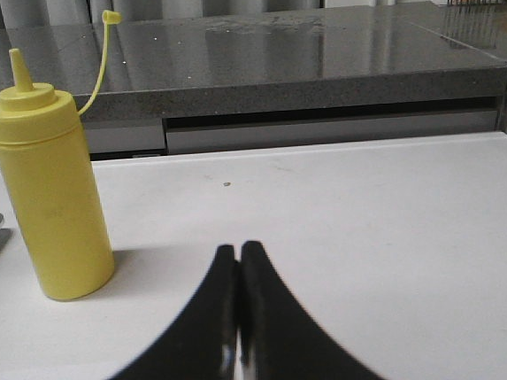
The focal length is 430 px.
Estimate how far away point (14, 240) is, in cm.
44.6
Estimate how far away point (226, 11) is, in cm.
118.9
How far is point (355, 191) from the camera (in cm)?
49.1
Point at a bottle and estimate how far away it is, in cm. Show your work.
Position in the image: (40, 147)
Edges: (11, 50), (83, 295)
Size in the image = sqrt((83 - 11)^2 + (295 - 50)^2) = 255 px
True size: about 20.0 cm
Depth = focal length * true size / size in the image = 430 * 20.0 / 255 = 33.7 cm
